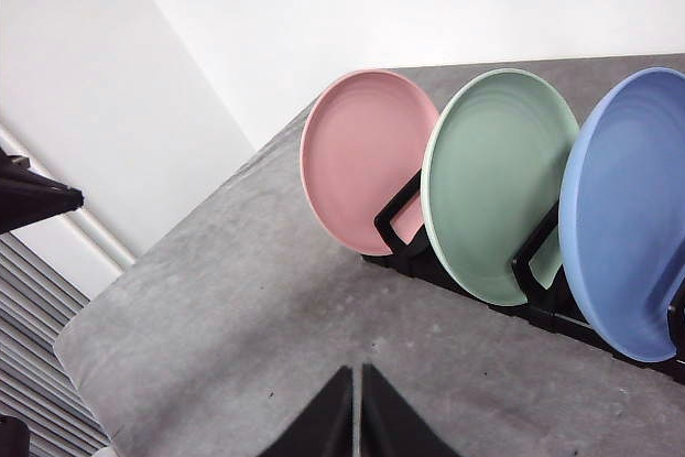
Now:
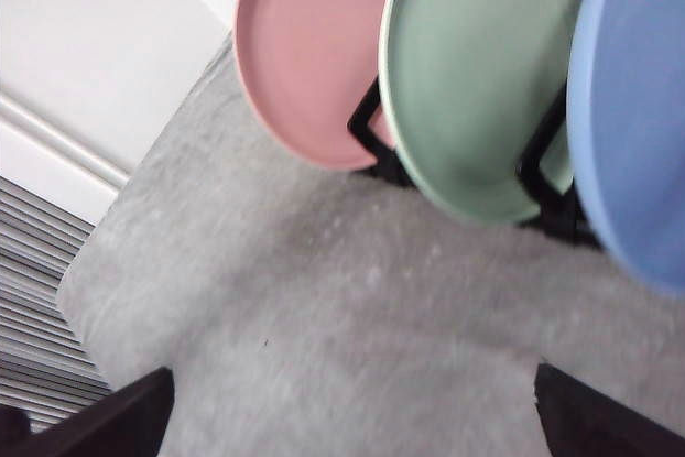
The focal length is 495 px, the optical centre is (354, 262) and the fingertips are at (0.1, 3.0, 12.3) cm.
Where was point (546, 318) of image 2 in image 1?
[527, 386]
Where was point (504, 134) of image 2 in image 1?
[503, 240]
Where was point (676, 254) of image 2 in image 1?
[633, 333]
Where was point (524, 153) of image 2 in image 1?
[518, 254]
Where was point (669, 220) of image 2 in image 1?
[628, 309]
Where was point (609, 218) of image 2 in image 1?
[590, 300]
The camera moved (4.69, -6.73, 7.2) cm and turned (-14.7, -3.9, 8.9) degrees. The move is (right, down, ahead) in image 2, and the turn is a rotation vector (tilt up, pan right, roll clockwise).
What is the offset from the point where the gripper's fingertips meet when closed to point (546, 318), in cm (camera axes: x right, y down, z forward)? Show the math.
In image 1: (527, 386)
Lens distortion: small
Without the rotation = (527, 386) rotated by (14.7, 3.9, -8.9) degrees = (569, 228)
Disparity in y = 228 - 318 = -90 px
Pixels from centre = 228 - 262 = -34 px
Depth = (focal length × move down - pixels from centre × move ahead) / disparity = (495 × (-6.73) - (-34) × 7.2) / (-90) = (-3331.35 - (-244.8)) / (-90) = -3086.55 / (-90) = 34.3 cm
Right of the camera = (x - centre x) × depth / focal length = (546 - 354) × 34.3 / 495 = 13.3 cm
Down from the camera = (y - centre y) × depth / focal length = (318 - 262) × 34.3 / 495 = 3.9 cm
Offset = (right, down, depth) - fingertips = (13.3, 3.9, 34.3) - (0.1, 3.0, 12.3) = (13.2, 0.9, 22.0) cm
If I closed now, would that point be between the fingertips? no
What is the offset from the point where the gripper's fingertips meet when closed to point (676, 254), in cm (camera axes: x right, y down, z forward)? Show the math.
In image 1: (633, 333)
Lens distortion: small
Without the rotation = (633, 333) rotated by (14.7, 3.9, -8.9) degrees = (680, 157)
Disparity in y = 157 - 254 = -97 px
Pixels from centre = 157 - 262 = -105 px
Depth = (focal length × move down - pixels from centre × move ahead) / disparity = (495 × (-6.73) - (-105) × 7.2) / (-97) = (-3331.35 - (-756)) / (-97) = -2575.35 / (-97) = 26.6 cm
Right of the camera = (x - centre x) × depth / focal length = (676 - 354) × 26.6 / 495 = 17.3 cm
Down from the camera = (y - centre y) × depth / focal length = (254 - 262) × 26.6 / 495 = -0.4 cm
Offset = (right, down, depth) - fingertips = (17.3, -0.4, 26.6) - (0.1, 3.0, 12.3) = (17.2, -3.4, 14.3) cm
If I closed now, would that point be between the fingertips? no
